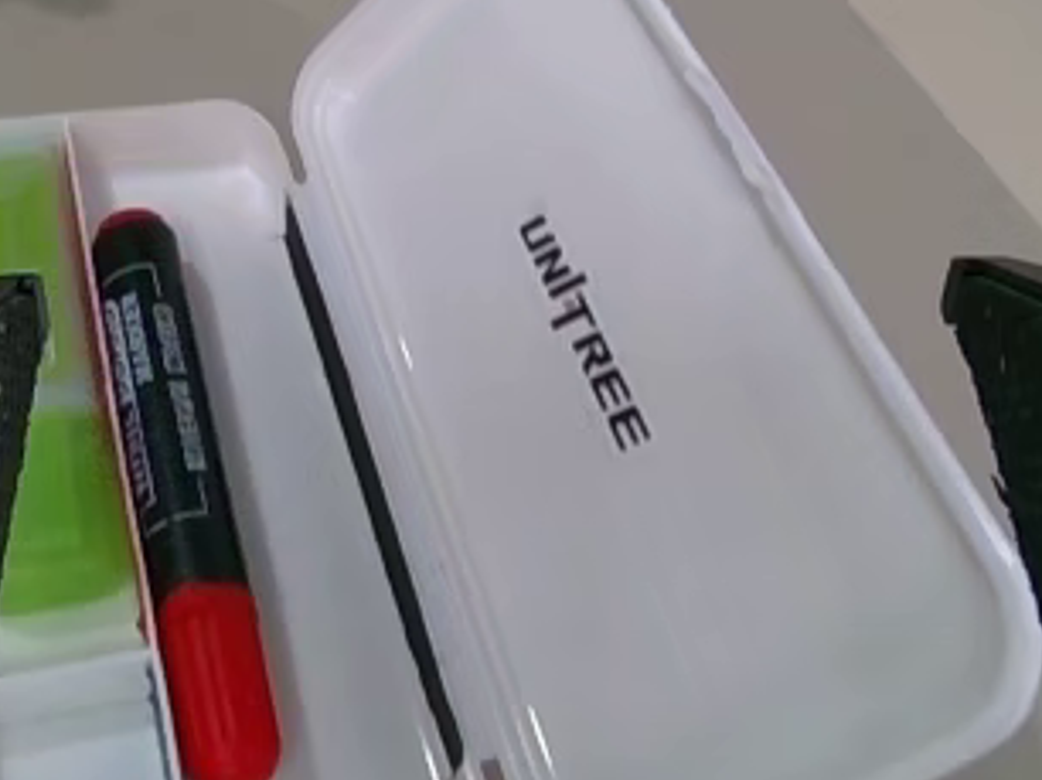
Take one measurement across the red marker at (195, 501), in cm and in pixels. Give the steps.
Real size ≈ 1.6 cm
Opposite edges: (137, 512), (227, 495)
Size in the image = √((227 − 137)² + (512 − 495)²) = 92 px
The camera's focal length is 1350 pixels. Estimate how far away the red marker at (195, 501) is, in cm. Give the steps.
Depth = focal length × real size / size in the image = 1350 × 1.6 / 92 = 23.5 cm
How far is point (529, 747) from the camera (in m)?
0.22
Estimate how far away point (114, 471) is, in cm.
25.1
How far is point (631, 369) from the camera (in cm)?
23.0
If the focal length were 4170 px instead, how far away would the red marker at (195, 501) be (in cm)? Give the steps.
Depth = focal length × real size / size in the image = 4170 × 1.6 / 92 = 72.5 cm
